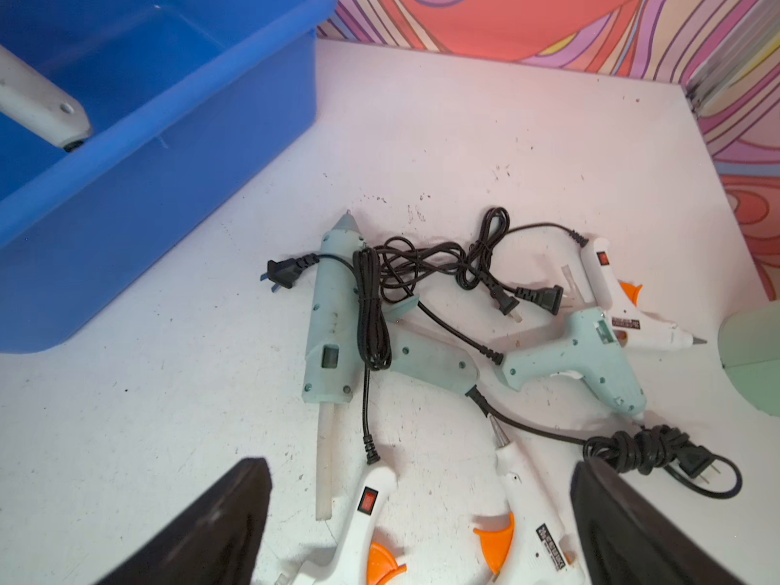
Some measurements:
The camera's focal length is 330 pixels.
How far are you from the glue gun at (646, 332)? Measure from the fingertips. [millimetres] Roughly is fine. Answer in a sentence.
From the end effector fingertips to the glue gun at (646, 332) it is 320 millimetres.

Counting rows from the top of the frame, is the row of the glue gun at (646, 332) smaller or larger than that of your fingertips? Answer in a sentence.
The row number is smaller for the glue gun at (646, 332).

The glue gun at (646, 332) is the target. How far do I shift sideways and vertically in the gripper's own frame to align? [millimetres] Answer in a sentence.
To line the gripper up with the glue gun at (646, 332) in its own frame, it should move 217 millimetres to the right and 92 millimetres down.

